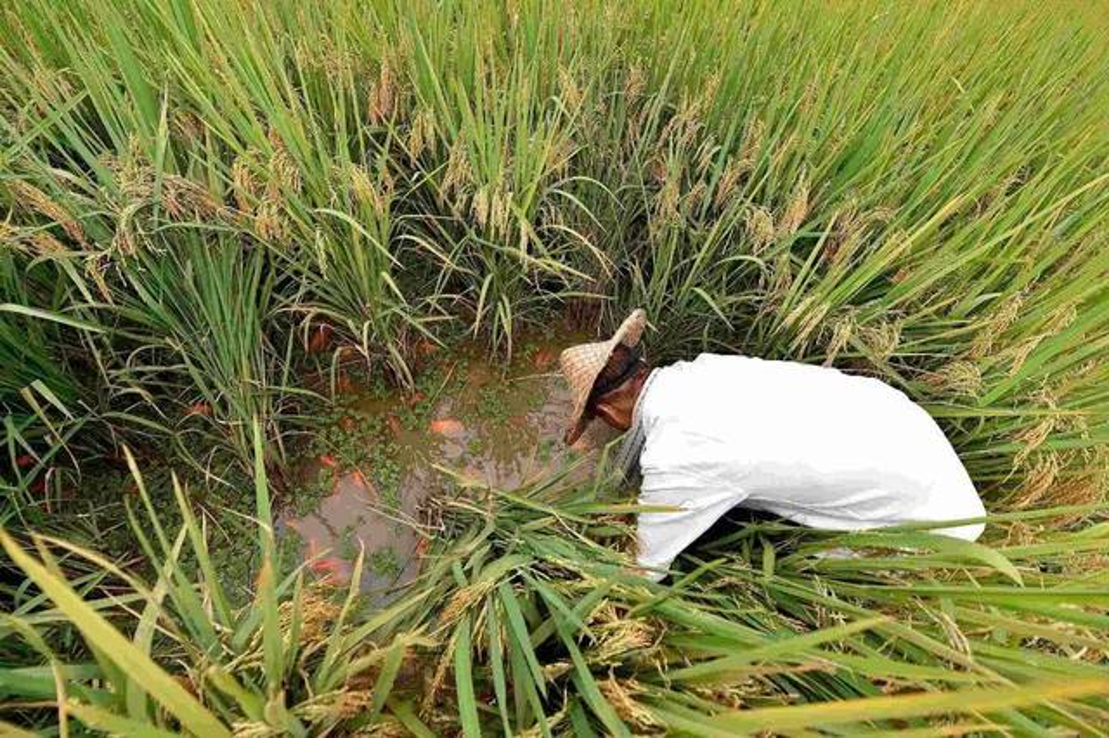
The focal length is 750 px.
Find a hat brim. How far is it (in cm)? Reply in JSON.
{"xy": [610, 345], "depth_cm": 161.6}
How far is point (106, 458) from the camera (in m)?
1.783
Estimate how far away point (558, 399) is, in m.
2.078
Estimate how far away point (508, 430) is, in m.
2.024
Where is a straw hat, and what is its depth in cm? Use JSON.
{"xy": [591, 366], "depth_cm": 162.4}
